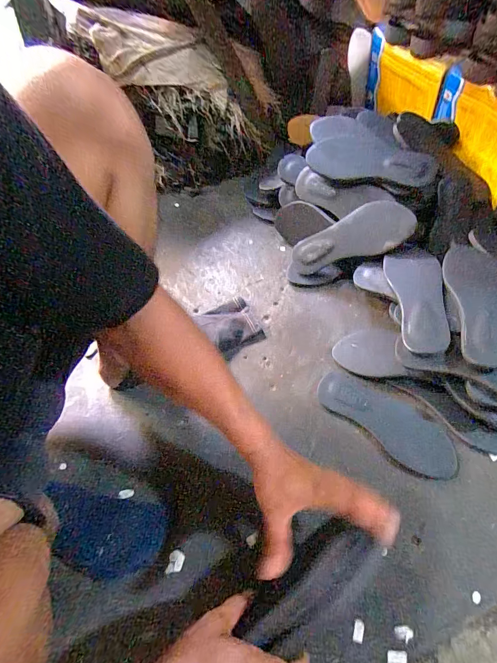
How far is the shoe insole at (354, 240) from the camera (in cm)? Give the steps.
Opposite edges: (294, 267), (412, 212)
Actual size ≈ 26.0 cm
Size in pixels = √((412 - 294)² + (267 - 212)²) = 130 px
Focal length ≈ 320 px
Distance = focal length · actual size / size in pixels = 320 · 26.0 / 130 = 64.0 cm
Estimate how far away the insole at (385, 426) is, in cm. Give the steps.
Opposite edges: (323, 378), (458, 472)
Actual size ≈ 28.1 cm
Size in pixels = √((458 - 323)² + (472 - 378)²) = 165 px
Distance = focal length · actual size / size in pixels = 320 · 28.1 / 165 = 54.5 cm
